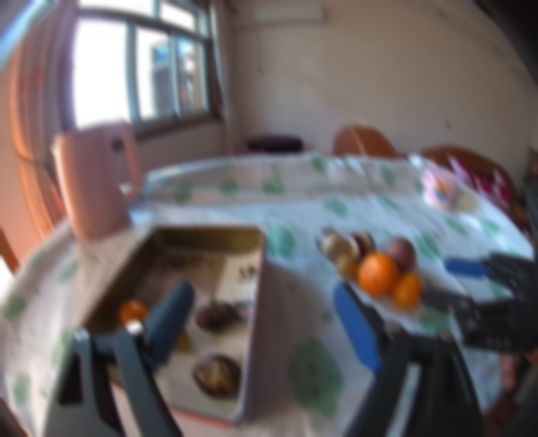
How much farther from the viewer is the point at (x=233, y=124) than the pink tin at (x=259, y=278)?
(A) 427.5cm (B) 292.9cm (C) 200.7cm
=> C
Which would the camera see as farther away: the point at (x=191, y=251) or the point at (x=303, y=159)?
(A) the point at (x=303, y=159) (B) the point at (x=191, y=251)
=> A
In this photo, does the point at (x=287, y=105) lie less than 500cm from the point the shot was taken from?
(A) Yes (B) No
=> A
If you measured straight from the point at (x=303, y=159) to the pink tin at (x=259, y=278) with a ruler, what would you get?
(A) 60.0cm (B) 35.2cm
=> B
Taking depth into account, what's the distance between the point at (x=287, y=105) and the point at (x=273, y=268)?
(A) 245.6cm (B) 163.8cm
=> A
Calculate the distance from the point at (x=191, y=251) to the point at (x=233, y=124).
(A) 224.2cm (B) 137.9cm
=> A
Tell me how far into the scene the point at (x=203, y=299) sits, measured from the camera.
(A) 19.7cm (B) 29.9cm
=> A
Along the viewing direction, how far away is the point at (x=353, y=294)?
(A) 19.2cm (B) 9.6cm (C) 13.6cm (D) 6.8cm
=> B
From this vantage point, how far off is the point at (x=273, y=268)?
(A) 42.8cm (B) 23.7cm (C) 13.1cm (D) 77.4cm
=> B
